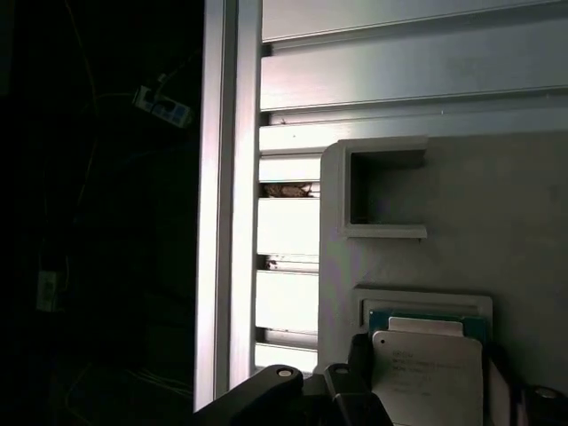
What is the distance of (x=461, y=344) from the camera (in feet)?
0.421

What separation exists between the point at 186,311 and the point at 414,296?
1062 mm

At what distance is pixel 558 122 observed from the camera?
0.475 feet

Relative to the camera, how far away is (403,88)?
16.3cm

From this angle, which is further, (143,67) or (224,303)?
(143,67)

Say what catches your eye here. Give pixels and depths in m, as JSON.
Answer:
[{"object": "cpu", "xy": [428, 377], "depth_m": 0.130}]

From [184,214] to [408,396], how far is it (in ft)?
3.442

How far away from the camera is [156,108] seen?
1142mm

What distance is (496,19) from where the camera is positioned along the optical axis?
15.1 centimetres

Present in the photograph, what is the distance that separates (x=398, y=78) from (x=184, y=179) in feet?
3.345

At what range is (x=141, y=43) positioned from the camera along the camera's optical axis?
3.882ft

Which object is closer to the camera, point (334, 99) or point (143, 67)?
point (334, 99)

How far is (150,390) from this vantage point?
1176 millimetres

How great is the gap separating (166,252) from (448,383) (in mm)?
1099

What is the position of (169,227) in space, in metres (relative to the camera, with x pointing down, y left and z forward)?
(0.025, 0.364, 1.129)

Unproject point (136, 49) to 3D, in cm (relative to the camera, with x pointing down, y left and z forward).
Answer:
(-58.0, 49.7, 118.5)

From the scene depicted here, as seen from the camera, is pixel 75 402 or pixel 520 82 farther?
pixel 75 402

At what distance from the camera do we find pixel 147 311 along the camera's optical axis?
3.823 feet
